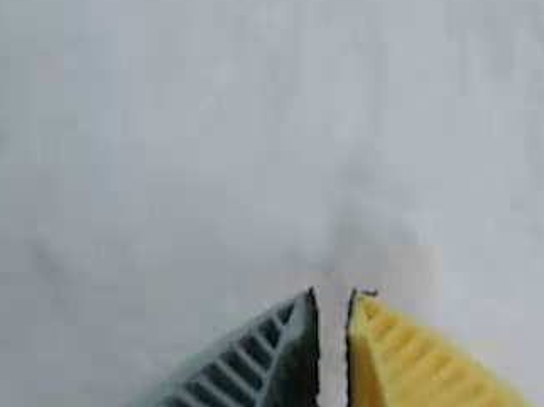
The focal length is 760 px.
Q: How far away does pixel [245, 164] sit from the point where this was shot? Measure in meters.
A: 0.172 meters.
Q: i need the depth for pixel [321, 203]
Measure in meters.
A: 0.172 meters.
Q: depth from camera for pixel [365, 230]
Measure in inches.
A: 6.7 inches.
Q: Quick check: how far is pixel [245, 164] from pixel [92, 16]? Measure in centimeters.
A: 5.1 centimeters.
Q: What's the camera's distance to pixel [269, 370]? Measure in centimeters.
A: 10.8 centimeters.
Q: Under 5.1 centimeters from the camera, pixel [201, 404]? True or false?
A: False.
